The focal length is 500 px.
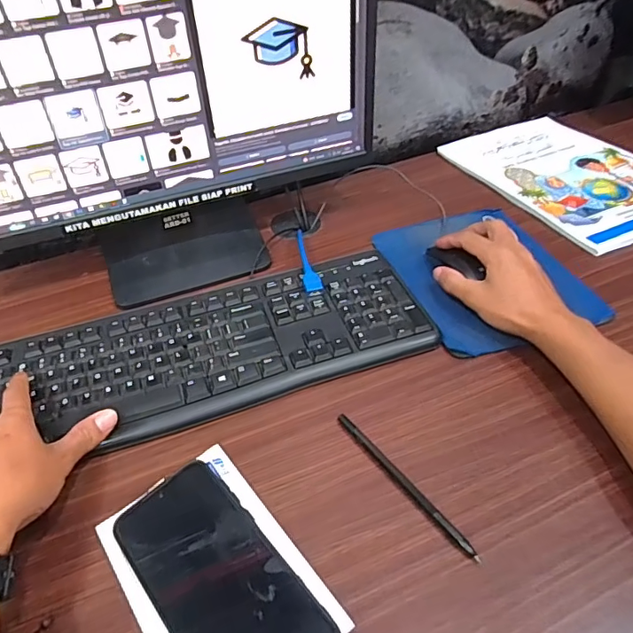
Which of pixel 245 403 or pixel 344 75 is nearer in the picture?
pixel 245 403

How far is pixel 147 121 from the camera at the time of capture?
0.48 m

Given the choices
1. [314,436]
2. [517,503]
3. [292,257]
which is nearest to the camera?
[517,503]

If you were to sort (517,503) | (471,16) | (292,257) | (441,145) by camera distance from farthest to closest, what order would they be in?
(441,145), (471,16), (292,257), (517,503)

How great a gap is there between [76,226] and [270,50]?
281mm

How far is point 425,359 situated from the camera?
480mm

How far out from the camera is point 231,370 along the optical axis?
45.5 cm

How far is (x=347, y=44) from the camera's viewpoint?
50.9cm

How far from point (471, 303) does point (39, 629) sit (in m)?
0.43

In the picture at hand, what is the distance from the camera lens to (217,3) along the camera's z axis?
1.432 feet

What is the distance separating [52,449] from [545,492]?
0.36m

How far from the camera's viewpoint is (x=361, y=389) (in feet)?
1.49

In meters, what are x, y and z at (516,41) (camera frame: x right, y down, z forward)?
(0.306, -0.426, 0.751)

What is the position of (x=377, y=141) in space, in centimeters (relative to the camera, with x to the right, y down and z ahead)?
(9.3, -27.4, 75.7)

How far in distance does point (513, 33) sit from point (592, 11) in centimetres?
14.7

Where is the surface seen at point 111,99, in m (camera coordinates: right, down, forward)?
(-0.202, -0.213, 0.455)

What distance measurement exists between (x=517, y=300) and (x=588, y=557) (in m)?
0.20

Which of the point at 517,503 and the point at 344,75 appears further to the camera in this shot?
the point at 344,75

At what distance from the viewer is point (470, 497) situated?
388 millimetres

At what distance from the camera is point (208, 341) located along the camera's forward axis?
1.580ft

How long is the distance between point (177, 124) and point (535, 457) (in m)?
0.45

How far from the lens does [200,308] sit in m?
0.51

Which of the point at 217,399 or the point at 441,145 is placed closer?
the point at 217,399
